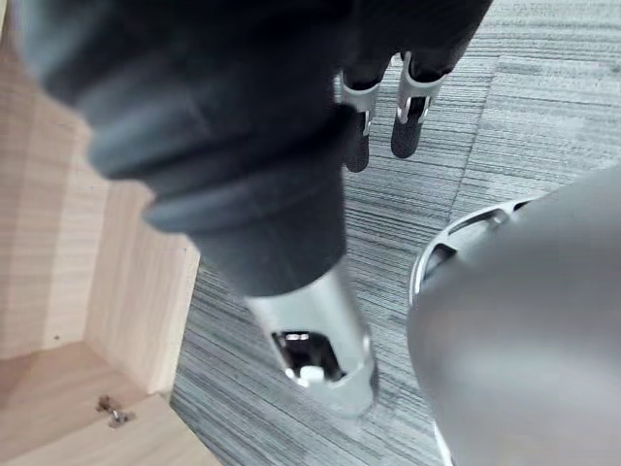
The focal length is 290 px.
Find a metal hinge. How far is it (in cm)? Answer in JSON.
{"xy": [119, 417], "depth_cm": 69.4}
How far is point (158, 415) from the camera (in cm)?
75.2
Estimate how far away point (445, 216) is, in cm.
53.8
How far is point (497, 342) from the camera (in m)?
0.141
